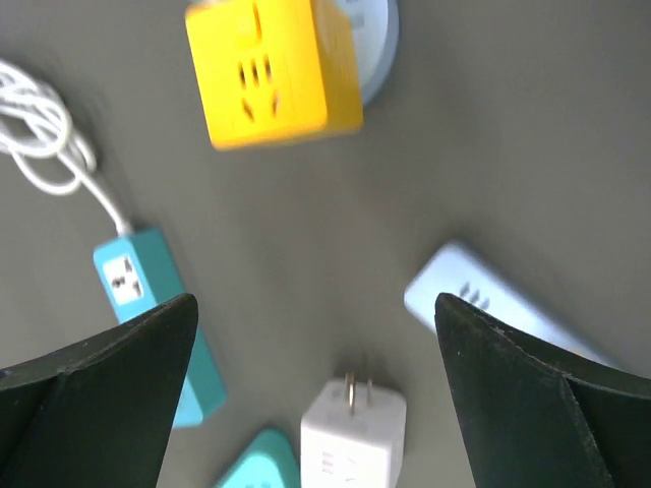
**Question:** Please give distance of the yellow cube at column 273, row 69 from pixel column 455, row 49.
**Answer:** 11.0 cm

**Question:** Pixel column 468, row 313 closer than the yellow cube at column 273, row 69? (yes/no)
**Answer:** Yes

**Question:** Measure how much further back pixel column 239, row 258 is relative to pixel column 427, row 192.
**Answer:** 6.3 cm

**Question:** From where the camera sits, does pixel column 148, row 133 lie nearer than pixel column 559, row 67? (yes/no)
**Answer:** No

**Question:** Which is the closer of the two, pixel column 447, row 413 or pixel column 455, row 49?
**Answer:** Pixel column 455, row 49

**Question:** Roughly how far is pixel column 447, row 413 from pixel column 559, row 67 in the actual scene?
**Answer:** 21.4 cm

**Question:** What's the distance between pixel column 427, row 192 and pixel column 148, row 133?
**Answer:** 21.9 cm

